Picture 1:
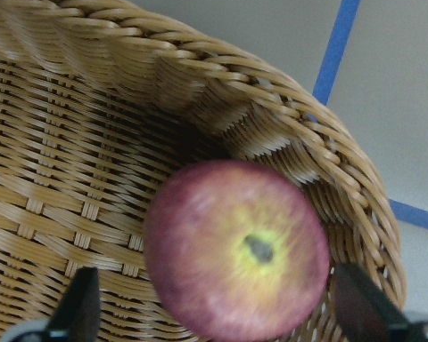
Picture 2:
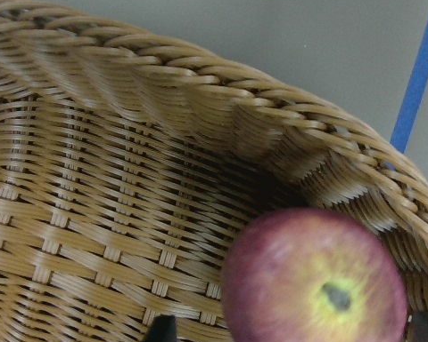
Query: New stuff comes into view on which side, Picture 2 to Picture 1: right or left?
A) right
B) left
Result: A
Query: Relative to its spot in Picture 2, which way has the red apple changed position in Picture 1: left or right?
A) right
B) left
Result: B
